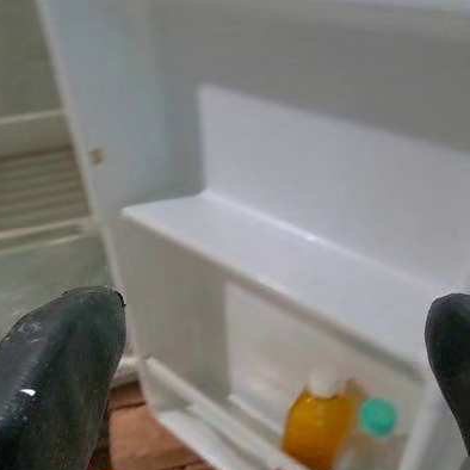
Give me the depth of the orange bottle at [319, 430]. I need it in inches. Just the number.
18.3
What's the grasp width for the orange bottle at [319, 430], in inches? Just the number.
2.4
